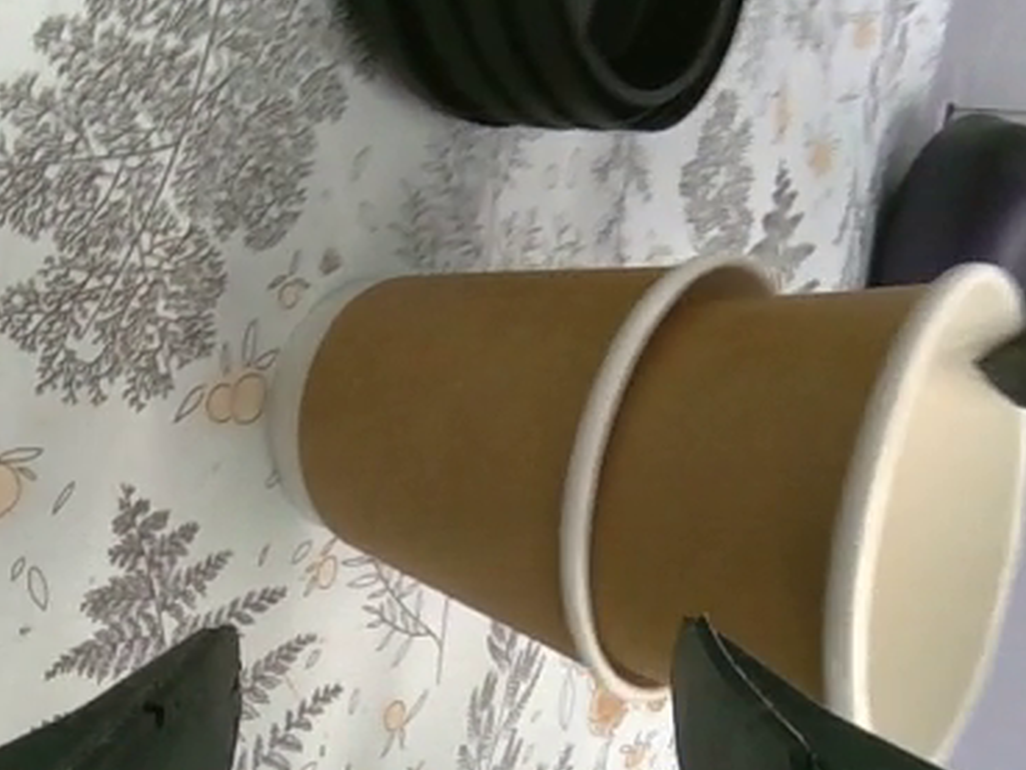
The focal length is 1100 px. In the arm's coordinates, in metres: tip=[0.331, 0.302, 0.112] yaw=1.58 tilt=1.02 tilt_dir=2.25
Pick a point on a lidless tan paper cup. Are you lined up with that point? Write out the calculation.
Lidless tan paper cup: at (813, 471)
Spot straight below the gripper: (52, 512)
Gap right in the picture: about 0.043 m
Gap up in the picture: about 0.022 m
Picture right, in the arm's axes = (cos(yaw), sin(yaw)) = (cos(1.58), sin(1.58)) = (-0.009, 1.000)
Picture up, in the arm's axes = (-sin(yaw), cos(yaw)) = (-1.000, -0.009)
Move = gap right * picture right + gap up * picture up = 0.043 * (-0.009, 1.000) + 0.022 * (-1.000, -0.009) = (-0.022, 0.043) m
Goal = tip + move = (0.331, 0.302) + (-0.022, 0.043) = (0.309, 0.345) m
Distance to move = sqrt((-0.022)^2 + 0.043^2) = 0.048 m
Lined up (within 0.02 m)? 0.048 >= 0.02, so no
